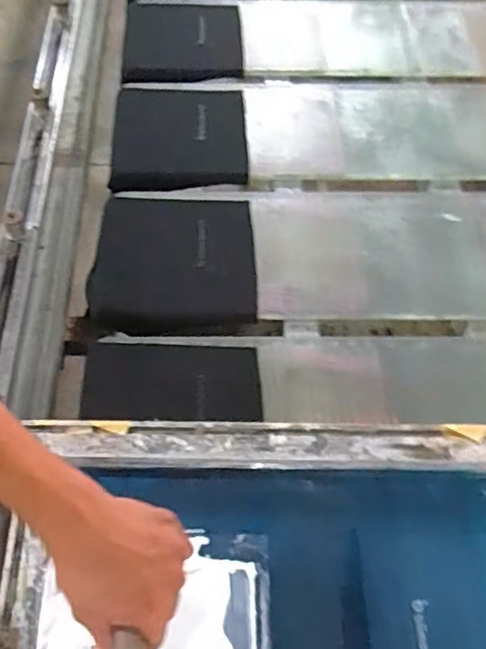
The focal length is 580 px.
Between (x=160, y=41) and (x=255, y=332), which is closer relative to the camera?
(x=255, y=332)

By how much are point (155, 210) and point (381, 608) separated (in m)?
0.523

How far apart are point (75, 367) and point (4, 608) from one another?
306 millimetres

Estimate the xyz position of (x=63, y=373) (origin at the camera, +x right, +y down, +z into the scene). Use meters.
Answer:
(-0.228, 0.063, 0.708)

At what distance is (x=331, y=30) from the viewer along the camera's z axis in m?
0.984

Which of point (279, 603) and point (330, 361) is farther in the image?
point (330, 361)

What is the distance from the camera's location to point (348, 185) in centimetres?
79.9

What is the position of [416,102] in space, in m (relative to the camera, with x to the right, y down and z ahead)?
(0.248, -0.325, 0.897)

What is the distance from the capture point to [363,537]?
55.6 centimetres

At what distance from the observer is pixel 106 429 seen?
1.846 ft

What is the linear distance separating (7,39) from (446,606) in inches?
82.07

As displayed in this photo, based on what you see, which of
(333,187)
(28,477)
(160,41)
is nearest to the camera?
(28,477)

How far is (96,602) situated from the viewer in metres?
0.375

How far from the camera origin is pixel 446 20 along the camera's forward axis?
101.3 cm

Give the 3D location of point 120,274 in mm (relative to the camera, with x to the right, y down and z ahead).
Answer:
(-157, -60, 714)

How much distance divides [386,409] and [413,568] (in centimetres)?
15.5

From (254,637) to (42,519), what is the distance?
24.1 centimetres

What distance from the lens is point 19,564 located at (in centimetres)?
48.9

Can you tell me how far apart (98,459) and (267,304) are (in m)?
0.269

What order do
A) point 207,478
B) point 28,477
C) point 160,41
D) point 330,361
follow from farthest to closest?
point 160,41 → point 330,361 → point 207,478 → point 28,477

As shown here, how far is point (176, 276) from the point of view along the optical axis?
2.328 ft

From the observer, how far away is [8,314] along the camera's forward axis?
61.4 centimetres

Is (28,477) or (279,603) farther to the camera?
(279,603)
